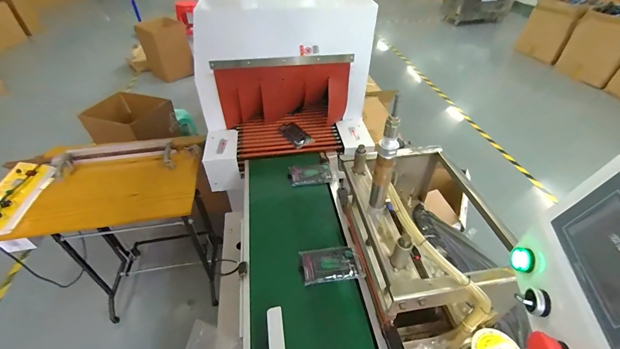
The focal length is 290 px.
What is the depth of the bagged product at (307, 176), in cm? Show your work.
Edge pixels: (287, 176), (331, 173)
Physical size ≈ 15.3 cm
Size in pixels = √((331 - 287)² + (176 - 173)²) = 44 px
Distance from the camera = focal length · physical size / size in pixels = 290 · 15.3 / 44 = 100.8 cm
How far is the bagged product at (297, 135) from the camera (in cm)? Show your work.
Edge pixels: (284, 124), (306, 145)
Physical size ≈ 12.5 cm
Size in pixels = √((306 - 284)² + (145 - 124)²) = 30 px
Distance from the camera = focal length · physical size / size in pixels = 290 · 12.5 / 30 = 120.8 cm
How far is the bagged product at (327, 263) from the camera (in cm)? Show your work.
Edge pixels: (299, 268), (355, 259)
Physical size ≈ 14.9 cm
Size in pixels = √((355 - 299)² + (268 - 259)²) = 57 px
Distance from the camera = focal length · physical size / size in pixels = 290 · 14.9 / 57 = 75.8 cm
